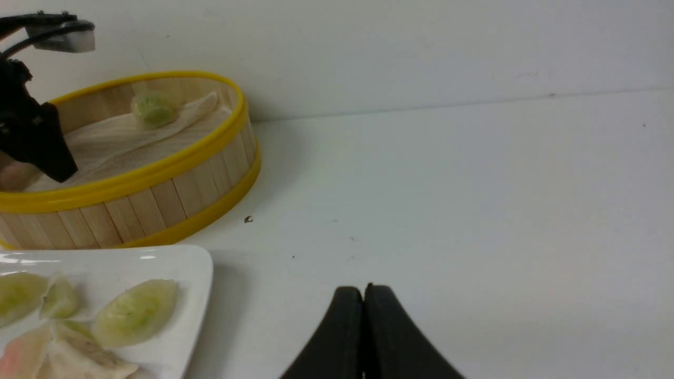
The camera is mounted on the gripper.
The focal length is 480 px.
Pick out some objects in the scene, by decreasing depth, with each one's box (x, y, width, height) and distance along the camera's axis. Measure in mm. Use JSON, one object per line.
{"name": "green dumpling", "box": [132, 91, 47, 39], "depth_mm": 543}
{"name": "bamboo steamer basket", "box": [0, 72, 261, 177], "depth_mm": 388}
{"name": "white plate", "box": [0, 245, 213, 134], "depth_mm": 369}
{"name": "green dumpling", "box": [0, 272, 48, 55], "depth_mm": 348}
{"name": "green dumpling", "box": [39, 272, 41, 47], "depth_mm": 333}
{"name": "green dumpling", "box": [92, 280, 85, 68], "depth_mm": 311}
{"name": "white dumpling", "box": [0, 326, 52, 53], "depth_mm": 289}

